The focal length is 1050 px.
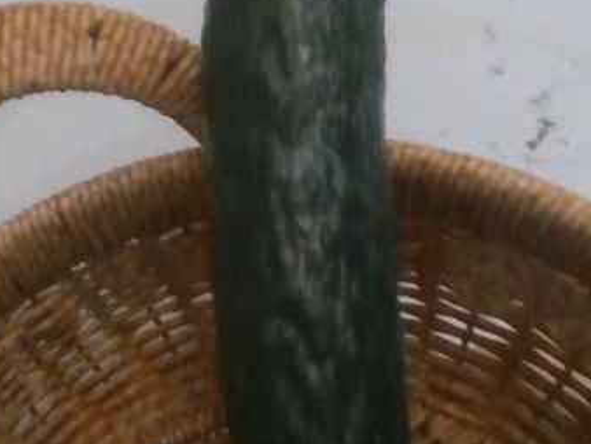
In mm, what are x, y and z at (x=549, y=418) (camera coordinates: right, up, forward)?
(59, -46, 252)

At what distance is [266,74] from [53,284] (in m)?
0.12

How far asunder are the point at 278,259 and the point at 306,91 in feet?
0.09

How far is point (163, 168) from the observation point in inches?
9.94

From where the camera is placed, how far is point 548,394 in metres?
0.25

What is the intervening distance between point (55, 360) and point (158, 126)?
0.10 metres

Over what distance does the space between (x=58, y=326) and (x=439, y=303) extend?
9.8 centimetres

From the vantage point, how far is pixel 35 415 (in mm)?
275

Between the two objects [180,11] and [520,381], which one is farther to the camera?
[180,11]

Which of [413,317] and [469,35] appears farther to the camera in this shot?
[469,35]

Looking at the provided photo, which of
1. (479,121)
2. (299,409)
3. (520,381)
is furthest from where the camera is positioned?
(479,121)

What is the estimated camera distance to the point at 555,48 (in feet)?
1.05

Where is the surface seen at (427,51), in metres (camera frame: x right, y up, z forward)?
(0.040, 0.051, 0.331)

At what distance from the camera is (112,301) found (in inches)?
10.77

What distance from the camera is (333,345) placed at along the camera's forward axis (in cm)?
16.3

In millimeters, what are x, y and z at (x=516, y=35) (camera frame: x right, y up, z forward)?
(64, 54, 325)

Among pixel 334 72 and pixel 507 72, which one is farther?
pixel 507 72

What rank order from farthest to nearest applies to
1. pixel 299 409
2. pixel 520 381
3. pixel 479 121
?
pixel 479 121
pixel 520 381
pixel 299 409

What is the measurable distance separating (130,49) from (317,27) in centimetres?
5.4

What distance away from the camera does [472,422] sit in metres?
0.27

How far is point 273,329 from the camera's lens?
0.534 ft

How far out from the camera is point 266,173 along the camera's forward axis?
16.5 centimetres

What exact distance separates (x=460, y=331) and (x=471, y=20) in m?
0.12
